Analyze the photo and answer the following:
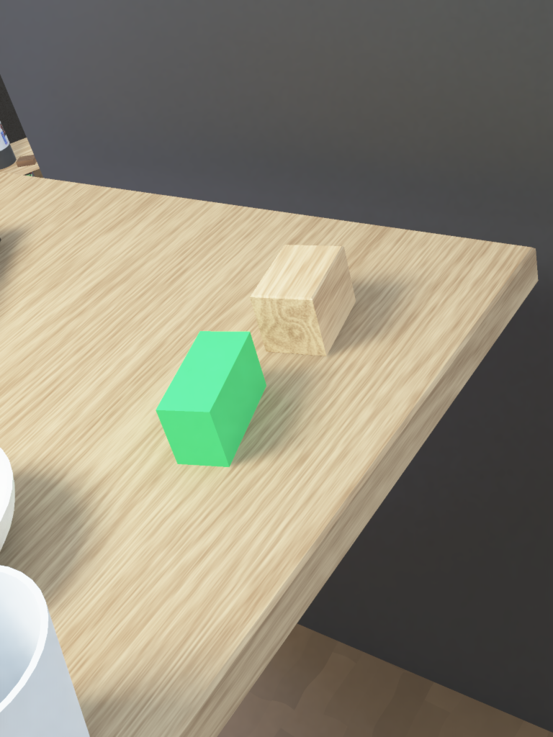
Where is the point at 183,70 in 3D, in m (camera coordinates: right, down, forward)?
(-0.077, -0.247, 0.809)

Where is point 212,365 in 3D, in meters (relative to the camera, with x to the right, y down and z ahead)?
(-0.036, -0.002, 0.555)

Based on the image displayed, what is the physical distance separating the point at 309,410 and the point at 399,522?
0.515m

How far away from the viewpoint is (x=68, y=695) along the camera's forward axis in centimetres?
39.5

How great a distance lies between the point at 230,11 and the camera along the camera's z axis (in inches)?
29.25

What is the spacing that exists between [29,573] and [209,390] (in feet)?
0.449

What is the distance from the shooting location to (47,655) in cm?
37.1

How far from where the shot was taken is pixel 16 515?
55.8cm

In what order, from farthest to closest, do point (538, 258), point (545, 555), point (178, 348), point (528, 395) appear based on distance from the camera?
point (545, 555), point (528, 395), point (538, 258), point (178, 348)

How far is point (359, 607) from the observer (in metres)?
1.224

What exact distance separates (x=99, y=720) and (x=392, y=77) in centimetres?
47.8

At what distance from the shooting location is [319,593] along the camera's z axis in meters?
1.261

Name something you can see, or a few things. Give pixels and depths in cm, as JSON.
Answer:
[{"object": "block", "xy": [304, 299], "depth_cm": 58.2}]

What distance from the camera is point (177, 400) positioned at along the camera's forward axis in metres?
0.537

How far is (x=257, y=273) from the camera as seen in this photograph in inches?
27.54

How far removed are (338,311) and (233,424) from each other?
0.114m

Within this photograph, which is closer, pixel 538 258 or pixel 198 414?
pixel 198 414
